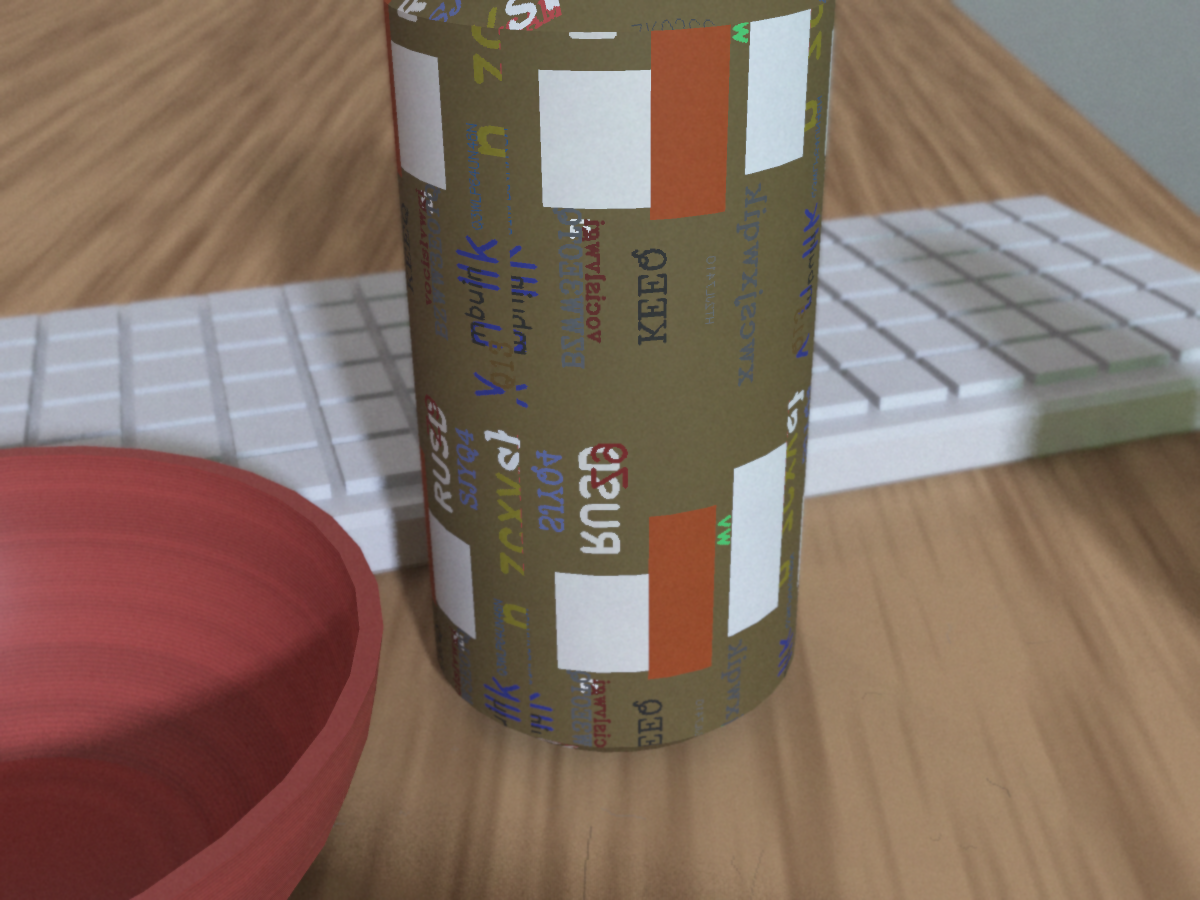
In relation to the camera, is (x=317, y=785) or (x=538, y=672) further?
(x=538, y=672)

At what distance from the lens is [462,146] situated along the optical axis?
0.177 meters

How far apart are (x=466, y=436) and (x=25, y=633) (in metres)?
0.082

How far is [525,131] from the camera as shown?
0.171m

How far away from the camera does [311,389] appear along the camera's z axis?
1.021 feet

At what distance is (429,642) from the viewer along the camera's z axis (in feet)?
0.817

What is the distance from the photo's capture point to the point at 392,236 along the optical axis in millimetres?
446

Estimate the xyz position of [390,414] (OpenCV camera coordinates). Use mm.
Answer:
(-44, -7, 293)

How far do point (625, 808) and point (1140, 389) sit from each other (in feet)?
0.542

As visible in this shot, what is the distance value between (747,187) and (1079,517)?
0.463ft

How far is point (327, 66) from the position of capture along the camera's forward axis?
2.194 feet

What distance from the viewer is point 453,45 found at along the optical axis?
0.562 feet

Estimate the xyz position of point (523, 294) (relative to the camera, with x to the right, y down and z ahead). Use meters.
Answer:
(-0.010, -0.020, 0.182)

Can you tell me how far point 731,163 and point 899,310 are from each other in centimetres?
17.4

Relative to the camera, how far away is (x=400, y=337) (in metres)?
0.329

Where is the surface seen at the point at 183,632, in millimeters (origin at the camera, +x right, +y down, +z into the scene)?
(-65, 28, 217)

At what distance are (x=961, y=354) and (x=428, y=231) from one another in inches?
6.54

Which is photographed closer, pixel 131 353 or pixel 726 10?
pixel 726 10

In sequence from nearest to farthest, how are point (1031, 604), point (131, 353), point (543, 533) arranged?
point (543, 533) → point (1031, 604) → point (131, 353)

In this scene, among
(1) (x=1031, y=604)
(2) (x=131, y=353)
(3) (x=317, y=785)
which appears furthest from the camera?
(2) (x=131, y=353)

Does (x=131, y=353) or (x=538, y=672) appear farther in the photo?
(x=131, y=353)

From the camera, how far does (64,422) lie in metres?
0.291

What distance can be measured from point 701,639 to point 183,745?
0.263ft
